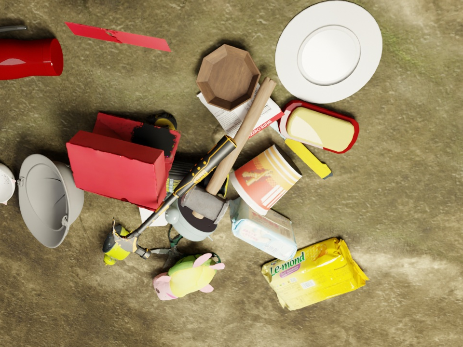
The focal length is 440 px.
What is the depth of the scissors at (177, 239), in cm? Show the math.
Edge pixels: (169, 226), (220, 259)
Physical span parallel to the image plane ≈ 16.3 cm
Span in the image = √((220 − 169)² + (259 − 226)²) = 61 px
Depth = focal length × physical span / span in the image = 440 × 16.3 / 61 = 117.6 cm
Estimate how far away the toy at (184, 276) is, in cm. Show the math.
Edge pixels: (152, 281), (224, 267)
Physical span parallel to the image plane ≈ 19.6 cm
Span in the image = √((224 − 152)² + (281 − 267)²) = 73 px
Depth = focal length × physical span / span in the image = 440 × 19.6 / 73 = 118.1 cm
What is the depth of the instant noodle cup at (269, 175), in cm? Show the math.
Edge pixels: (241, 198), (286, 154)
Physical span parallel to the image plane ≈ 14.2 cm
Span in the image = √((286 − 241)² + (198 − 154)²) = 63 px
Depth = focal length × physical span / span in the image = 440 × 14.2 / 63 = 99.2 cm
